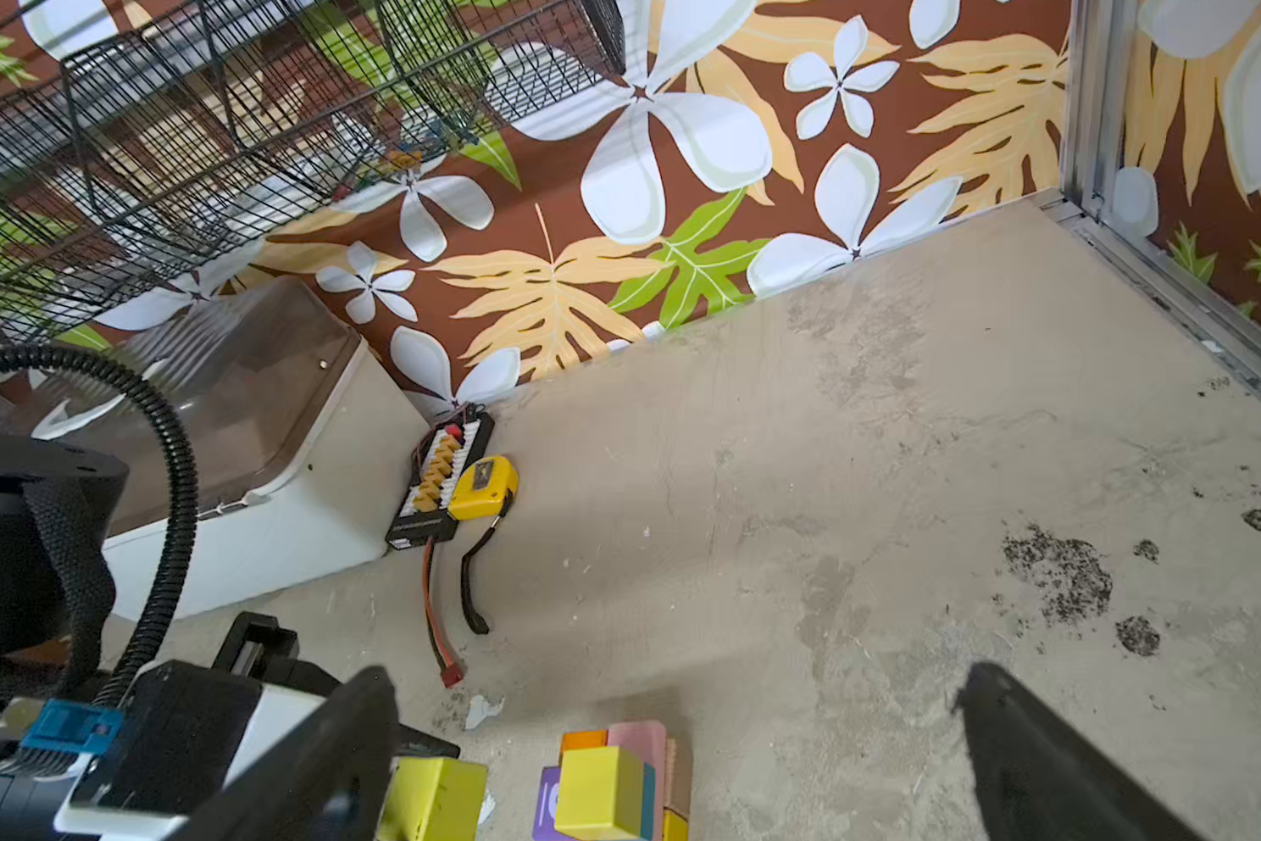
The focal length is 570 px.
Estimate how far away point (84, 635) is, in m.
0.203
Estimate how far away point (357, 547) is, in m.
0.530
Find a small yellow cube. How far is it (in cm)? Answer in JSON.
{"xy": [602, 772], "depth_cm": 26.2}
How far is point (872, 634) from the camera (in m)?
0.345
